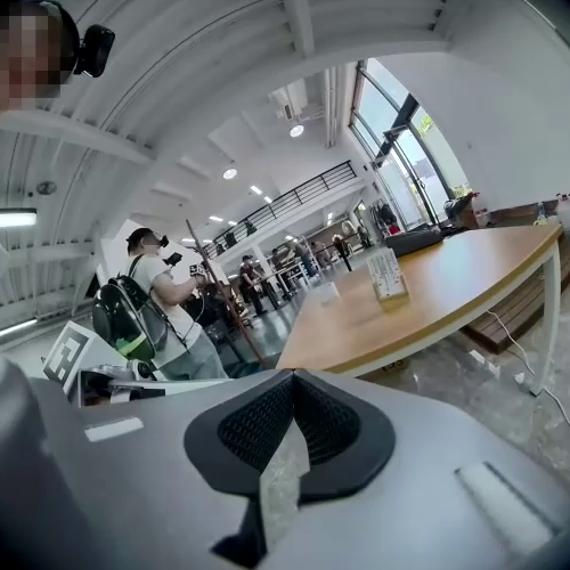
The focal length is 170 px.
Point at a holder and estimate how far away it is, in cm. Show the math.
Position in the image: (385, 275)
Endpoints: (372, 280), (400, 270)
Apparent span = sqrt((400 - 372)**2 + (280 - 270)**2) = 30 px
Real span ~ 9.0 cm
Depth = focal length * real span / apparent span = 170 * 9.0 / 30 = 51.0 cm
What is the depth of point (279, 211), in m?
5.998
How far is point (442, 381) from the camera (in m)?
0.727
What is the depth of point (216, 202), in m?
5.518
